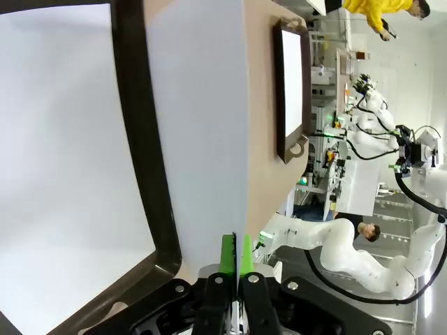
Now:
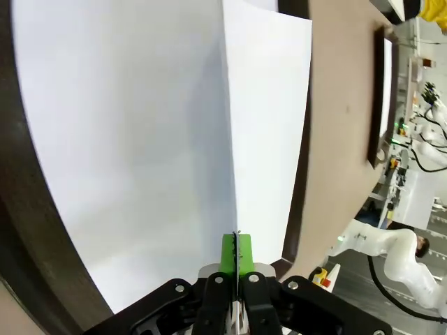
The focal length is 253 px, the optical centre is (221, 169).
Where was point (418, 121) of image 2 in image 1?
[354, 112]
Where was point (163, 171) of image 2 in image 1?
[10, 186]
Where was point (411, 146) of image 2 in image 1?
[346, 137]
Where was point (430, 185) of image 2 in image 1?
[371, 173]
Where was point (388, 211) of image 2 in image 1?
[331, 202]
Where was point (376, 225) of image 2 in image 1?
[321, 218]
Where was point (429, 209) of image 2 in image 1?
[373, 195]
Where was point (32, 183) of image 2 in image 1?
out of view
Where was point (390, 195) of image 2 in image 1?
[330, 187]
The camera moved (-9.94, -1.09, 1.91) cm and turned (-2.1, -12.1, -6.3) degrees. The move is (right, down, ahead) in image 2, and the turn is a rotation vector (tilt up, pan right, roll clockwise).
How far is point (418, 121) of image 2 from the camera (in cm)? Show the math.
Match in image 1: (354, 112)
Lens distortion: too large to triangulate
Depth ~ 227.6 cm
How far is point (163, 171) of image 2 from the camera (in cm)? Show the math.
Match in image 1: (10, 186)
Lens distortion: too large to triangulate
Depth ~ 17.3 cm
